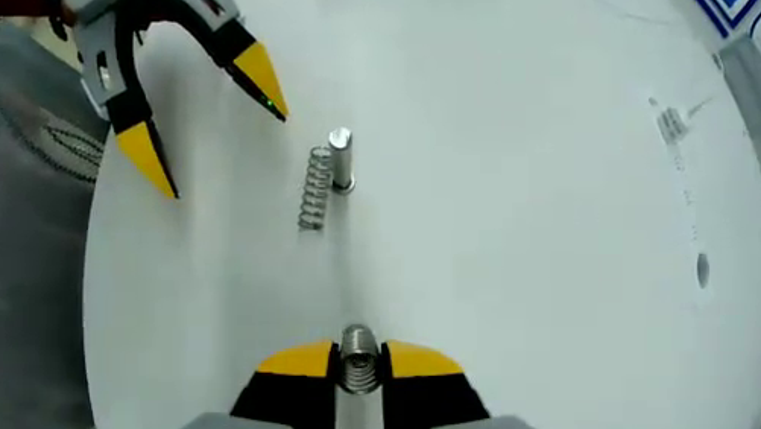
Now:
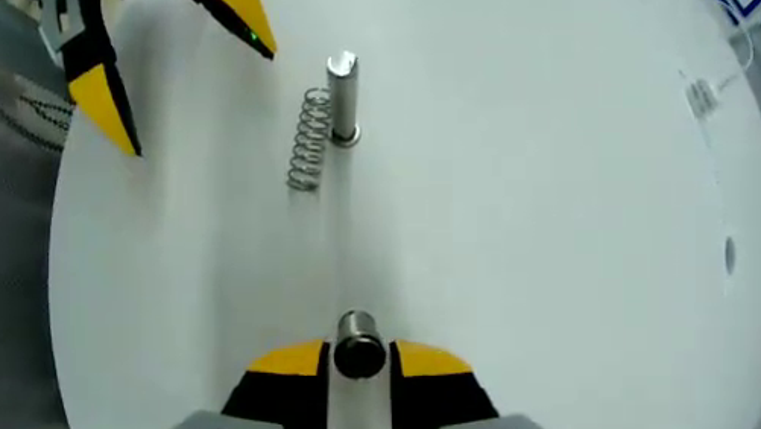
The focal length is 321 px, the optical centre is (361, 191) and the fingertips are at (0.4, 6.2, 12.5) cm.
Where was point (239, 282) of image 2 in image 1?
[258, 303]
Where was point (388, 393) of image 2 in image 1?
[381, 395]
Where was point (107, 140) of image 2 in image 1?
[146, 184]
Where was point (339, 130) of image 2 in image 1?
[338, 181]
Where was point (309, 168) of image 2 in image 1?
[315, 211]
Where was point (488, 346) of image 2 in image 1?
[479, 352]
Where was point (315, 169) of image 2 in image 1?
[320, 212]
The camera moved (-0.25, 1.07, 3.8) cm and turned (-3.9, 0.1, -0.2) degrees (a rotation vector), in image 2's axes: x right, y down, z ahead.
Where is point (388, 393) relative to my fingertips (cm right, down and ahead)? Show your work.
Same point in image 1: (381, 395)
Lens distortion: too large to triangulate
Depth by eye: about 13.1 cm
Right of the camera: about 1.3 cm
Down from the camera: about 9.7 cm
Offset = (right, down, depth) - fingertips = (1.3, 9.7, 13.1) - (0.4, 6.2, 12.5) = (0.9, 3.5, 0.6) cm
Is that point where the fingertips would close? no
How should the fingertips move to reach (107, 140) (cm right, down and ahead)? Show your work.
Same point in image 1: (146, 184)
Lens distortion: too large to triangulate
Depth by eye: about 16.0 cm
Right of the camera: about -16.7 cm
Down from the camera: about -3.3 cm
Offset = (right, down, depth) - fingertips = (-16.7, -3.3, 16.0) - (0.4, 6.2, 12.5) = (-17.1, -9.5, 3.5) cm
Is that point where the fingertips would close? no
